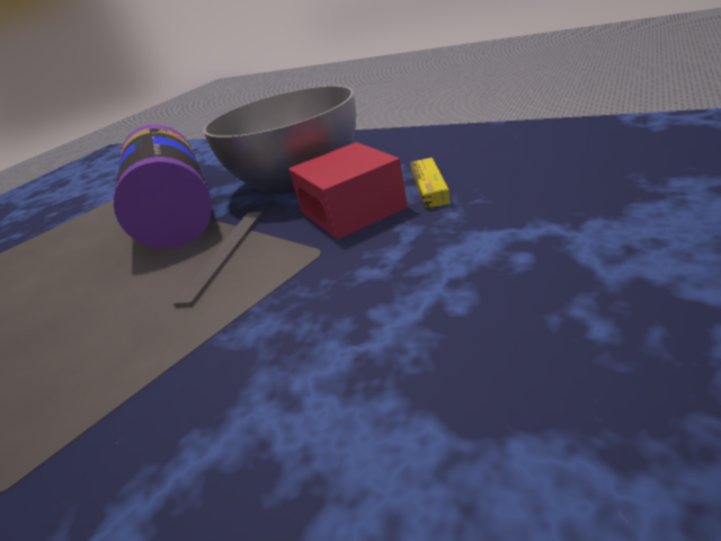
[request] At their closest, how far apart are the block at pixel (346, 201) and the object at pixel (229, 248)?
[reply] 3.4cm.
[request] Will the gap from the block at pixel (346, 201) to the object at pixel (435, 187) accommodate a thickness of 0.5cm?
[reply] Yes.
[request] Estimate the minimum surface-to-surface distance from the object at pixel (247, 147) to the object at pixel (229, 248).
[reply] 2.6cm.
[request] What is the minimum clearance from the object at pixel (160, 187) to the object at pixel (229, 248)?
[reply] 2.0cm.
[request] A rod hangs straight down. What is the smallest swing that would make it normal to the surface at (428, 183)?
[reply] 0°.
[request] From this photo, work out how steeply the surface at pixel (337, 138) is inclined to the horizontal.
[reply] 75°.
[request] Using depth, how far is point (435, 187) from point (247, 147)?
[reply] 14.6cm.
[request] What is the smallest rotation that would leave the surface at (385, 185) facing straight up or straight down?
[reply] 90°.
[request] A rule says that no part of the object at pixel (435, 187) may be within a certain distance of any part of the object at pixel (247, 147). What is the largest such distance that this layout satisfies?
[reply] 5.7cm.
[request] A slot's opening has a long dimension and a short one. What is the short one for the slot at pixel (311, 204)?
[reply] 1.8cm.
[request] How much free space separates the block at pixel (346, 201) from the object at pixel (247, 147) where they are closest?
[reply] 1.2cm.
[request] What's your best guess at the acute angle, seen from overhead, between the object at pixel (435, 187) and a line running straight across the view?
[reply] 87°.
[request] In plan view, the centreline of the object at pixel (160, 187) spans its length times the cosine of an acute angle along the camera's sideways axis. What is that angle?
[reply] 67°.
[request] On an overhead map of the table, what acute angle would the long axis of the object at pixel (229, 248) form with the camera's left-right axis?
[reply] 78°.
